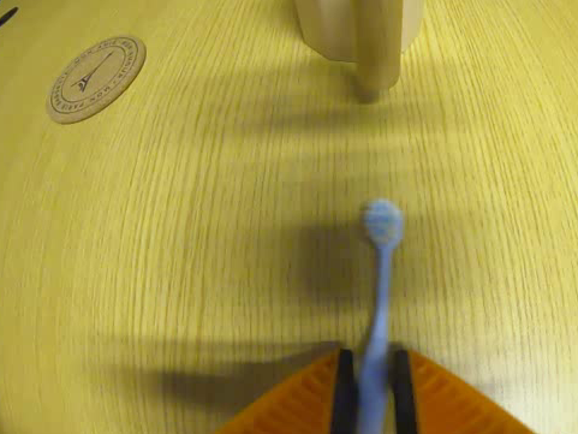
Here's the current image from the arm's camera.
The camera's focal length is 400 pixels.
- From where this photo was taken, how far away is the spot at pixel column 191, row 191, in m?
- Estimated at 0.191 m.
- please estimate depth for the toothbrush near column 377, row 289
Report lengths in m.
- That's 0.152 m.
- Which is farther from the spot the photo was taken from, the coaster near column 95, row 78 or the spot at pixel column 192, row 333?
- I think the coaster near column 95, row 78.
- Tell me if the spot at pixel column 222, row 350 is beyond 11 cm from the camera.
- yes
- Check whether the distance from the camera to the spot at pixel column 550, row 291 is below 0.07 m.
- no
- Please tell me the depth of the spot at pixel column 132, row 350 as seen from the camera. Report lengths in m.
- 0.166 m, roughly.
